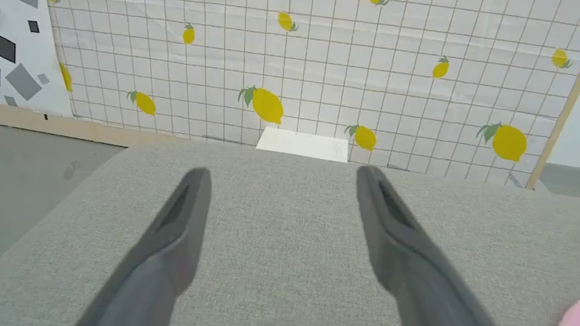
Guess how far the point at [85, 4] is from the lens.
82.0 centimeters
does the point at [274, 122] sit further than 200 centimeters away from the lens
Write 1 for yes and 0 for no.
0
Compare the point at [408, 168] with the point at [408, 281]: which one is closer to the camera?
the point at [408, 281]
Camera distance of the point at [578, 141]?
99.2 centimeters
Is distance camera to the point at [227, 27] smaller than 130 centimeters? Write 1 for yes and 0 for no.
1
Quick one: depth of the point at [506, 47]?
75.1 centimeters
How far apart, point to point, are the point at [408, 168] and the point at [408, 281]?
88.0 centimeters
